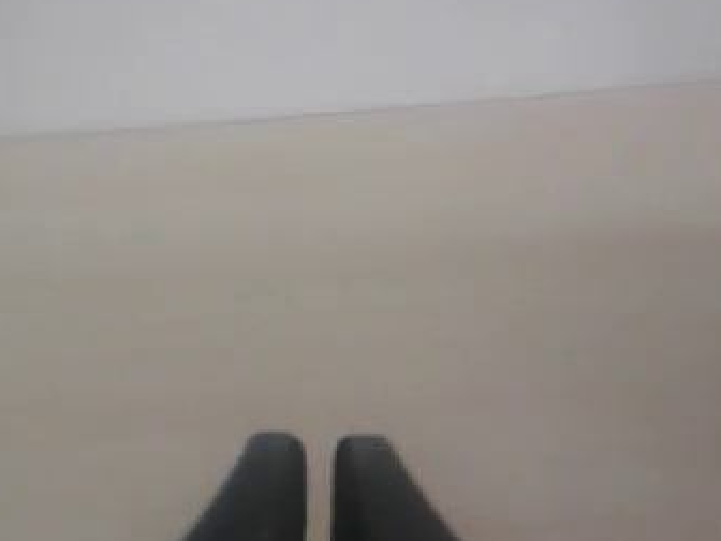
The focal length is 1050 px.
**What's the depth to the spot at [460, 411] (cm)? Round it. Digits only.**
42

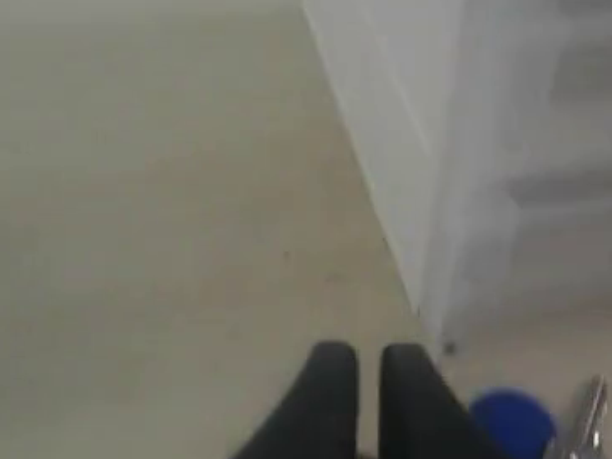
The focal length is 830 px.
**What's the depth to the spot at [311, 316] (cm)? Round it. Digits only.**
33

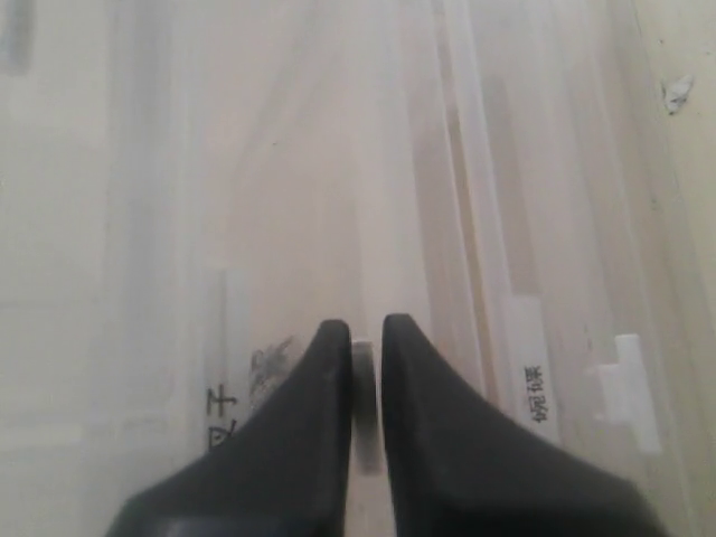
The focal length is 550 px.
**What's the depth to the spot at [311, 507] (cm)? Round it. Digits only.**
6

